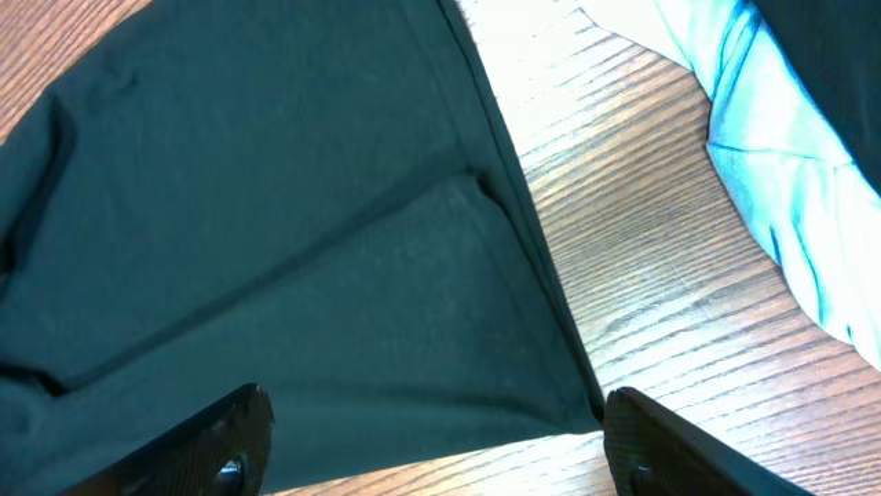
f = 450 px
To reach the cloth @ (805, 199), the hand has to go right.
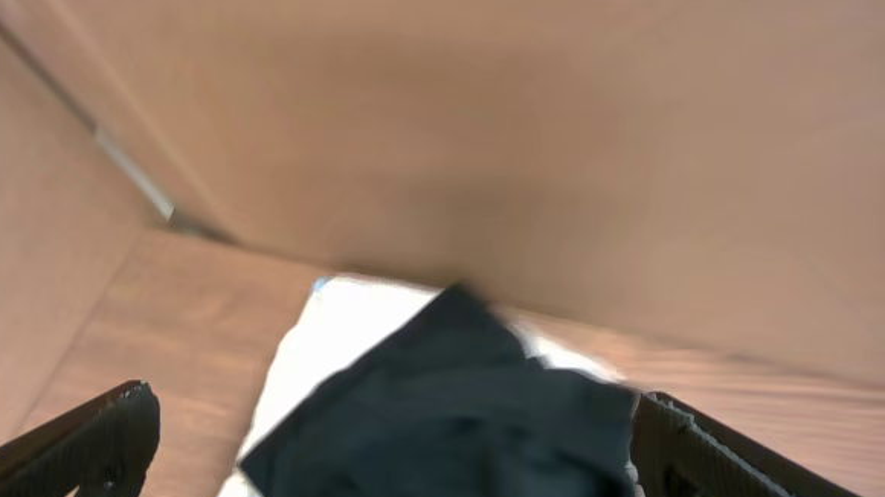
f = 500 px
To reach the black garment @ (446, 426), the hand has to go right.
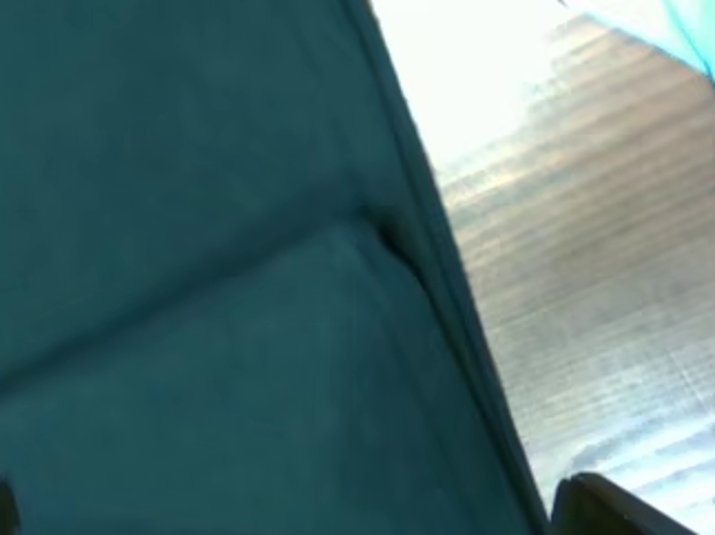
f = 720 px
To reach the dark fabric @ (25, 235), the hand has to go left.
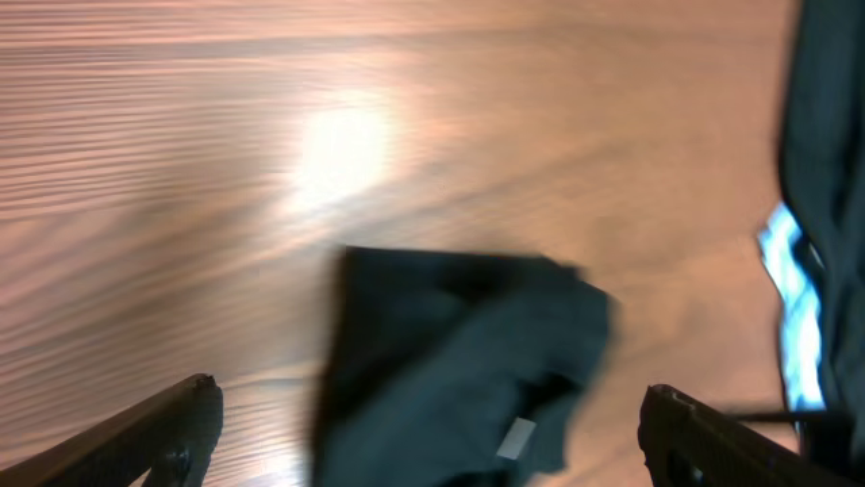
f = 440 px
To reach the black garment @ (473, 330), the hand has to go right.
